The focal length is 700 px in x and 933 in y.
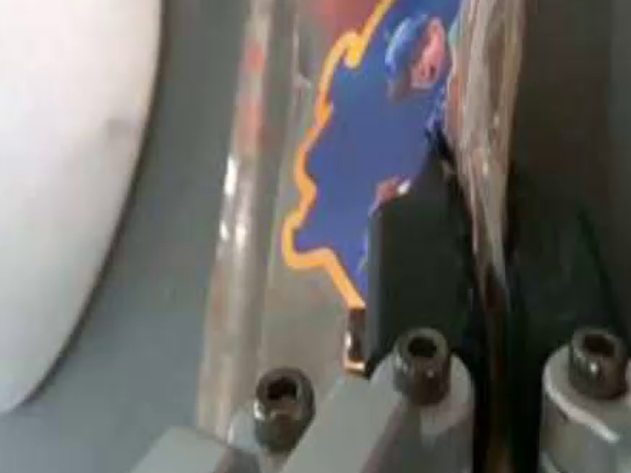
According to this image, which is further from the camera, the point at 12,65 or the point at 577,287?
the point at 12,65

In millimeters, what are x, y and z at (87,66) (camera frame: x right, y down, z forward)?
(-88, -51, 284)

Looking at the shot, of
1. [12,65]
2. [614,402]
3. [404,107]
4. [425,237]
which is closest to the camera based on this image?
[614,402]

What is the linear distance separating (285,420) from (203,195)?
161 millimetres

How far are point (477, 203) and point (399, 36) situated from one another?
6.1cm

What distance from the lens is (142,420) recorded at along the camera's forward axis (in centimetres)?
24.0

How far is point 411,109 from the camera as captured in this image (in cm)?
16.0

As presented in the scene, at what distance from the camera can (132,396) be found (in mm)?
249

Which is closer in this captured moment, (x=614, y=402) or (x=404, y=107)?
(x=614, y=402)

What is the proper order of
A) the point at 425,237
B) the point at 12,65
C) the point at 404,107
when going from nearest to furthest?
1. the point at 425,237
2. the point at 404,107
3. the point at 12,65

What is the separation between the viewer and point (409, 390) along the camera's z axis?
0.297 feet

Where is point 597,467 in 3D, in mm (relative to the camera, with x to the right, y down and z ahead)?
(36, 22, 87)

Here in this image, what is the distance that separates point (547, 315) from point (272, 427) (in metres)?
0.04

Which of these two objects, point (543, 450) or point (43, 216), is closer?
point (543, 450)

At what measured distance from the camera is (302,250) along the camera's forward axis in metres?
0.18

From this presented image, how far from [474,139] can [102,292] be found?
0.20 m

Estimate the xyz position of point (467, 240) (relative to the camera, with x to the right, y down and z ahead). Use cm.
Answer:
(2.5, 0.1, 11.2)

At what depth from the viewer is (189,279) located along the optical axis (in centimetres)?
24.2

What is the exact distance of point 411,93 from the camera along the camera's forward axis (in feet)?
0.53

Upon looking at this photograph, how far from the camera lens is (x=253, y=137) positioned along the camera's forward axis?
8.65 inches

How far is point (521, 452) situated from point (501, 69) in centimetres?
5.4

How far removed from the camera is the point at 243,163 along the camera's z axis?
0.728 ft

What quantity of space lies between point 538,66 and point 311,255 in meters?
0.07
